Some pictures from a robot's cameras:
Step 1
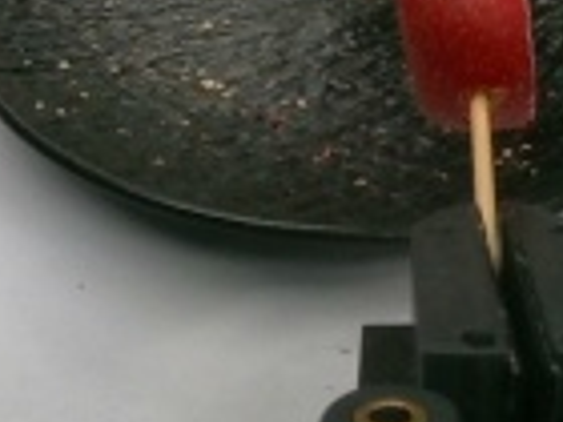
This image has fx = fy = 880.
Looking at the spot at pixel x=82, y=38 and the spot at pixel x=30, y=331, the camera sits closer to the spot at pixel x=30, y=331.
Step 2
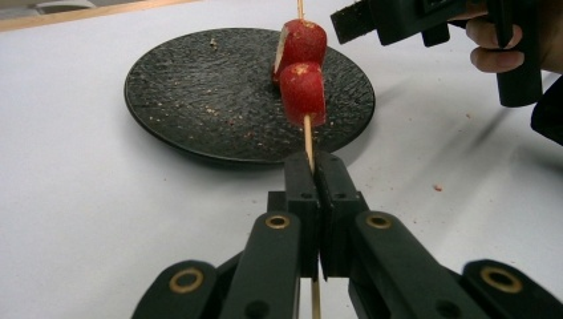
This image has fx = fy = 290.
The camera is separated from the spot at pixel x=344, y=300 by 0.151 meters.
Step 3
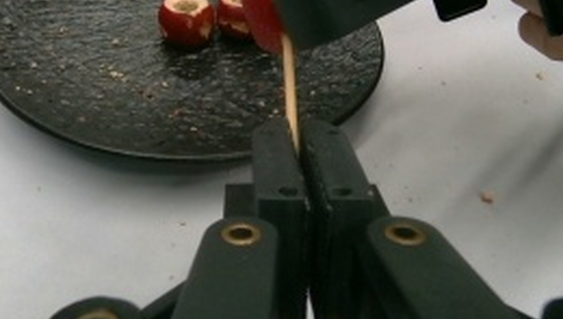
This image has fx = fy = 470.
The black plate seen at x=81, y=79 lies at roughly 0.218 meters from the camera.
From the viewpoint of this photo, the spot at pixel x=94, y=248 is 0.174 meters away.
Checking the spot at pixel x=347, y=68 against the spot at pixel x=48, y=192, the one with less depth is the spot at pixel x=48, y=192.
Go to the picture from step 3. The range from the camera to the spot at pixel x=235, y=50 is 0.257 meters.
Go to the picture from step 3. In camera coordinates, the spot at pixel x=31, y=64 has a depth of 0.212 meters.
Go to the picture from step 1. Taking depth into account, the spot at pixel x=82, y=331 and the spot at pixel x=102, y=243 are 0.026 meters apart.
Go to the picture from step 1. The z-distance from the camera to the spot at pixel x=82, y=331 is 0.196 meters.
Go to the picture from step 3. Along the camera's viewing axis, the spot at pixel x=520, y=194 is 0.224 meters out.
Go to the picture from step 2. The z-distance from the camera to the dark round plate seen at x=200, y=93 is 0.247 meters.
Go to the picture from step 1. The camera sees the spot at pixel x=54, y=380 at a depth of 0.188 meters.
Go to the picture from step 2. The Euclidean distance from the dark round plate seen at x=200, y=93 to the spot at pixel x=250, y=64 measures 0.072 meters.
